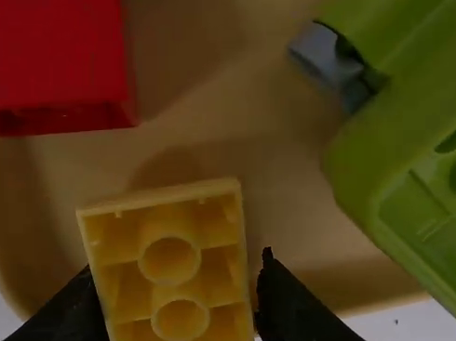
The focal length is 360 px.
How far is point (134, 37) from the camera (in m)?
0.08
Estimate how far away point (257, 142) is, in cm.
9.2
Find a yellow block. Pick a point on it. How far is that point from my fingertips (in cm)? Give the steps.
Where the fingertips would meet: at (182, 280), depth ≈ 9.5 cm
Yellow block: at (117, 294), depth ≈ 8.0 cm
Ahead = object depth − fingertip depth = 8.0 − 9.5 = -1.5 cm
Right of the fingertips ≈ -1.4 cm
Down from the fingertips ≈ -0.2 cm
Total distance = √(ahead² + right² + down²) = √((-1.5)² + (-1.4)² + (-0.2)²) = 2.1 cm
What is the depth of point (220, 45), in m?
0.08
